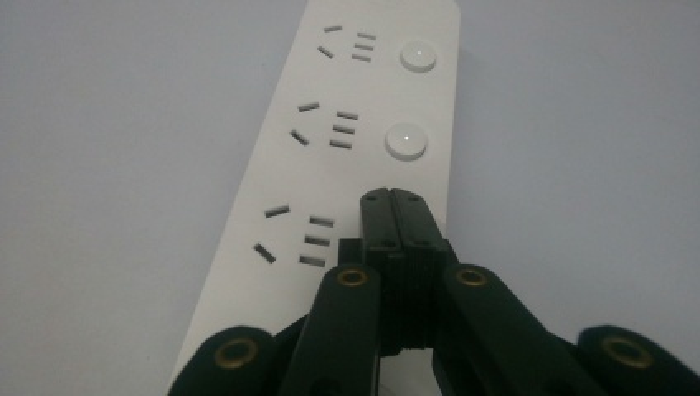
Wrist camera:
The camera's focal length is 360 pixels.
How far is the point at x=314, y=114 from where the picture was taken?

Roughly 12.7 cm from the viewpoint.

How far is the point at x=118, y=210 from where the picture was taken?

Roughly 13.8 cm from the viewpoint.

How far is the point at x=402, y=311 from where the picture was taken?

Roughly 7.3 cm from the viewpoint.

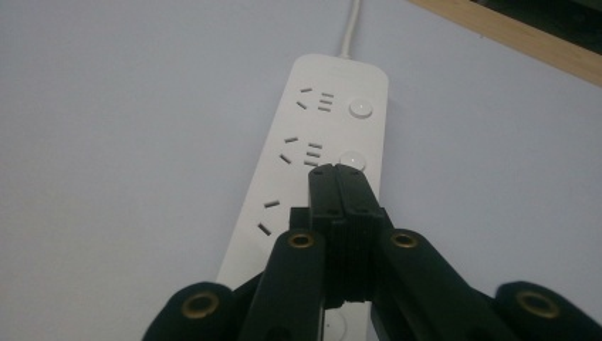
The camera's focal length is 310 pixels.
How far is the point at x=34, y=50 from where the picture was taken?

Roughly 24.3 cm from the viewpoint.

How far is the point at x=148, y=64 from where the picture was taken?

Roughly 24.5 cm from the viewpoint.

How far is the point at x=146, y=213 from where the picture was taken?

Roughly 17.8 cm from the viewpoint.

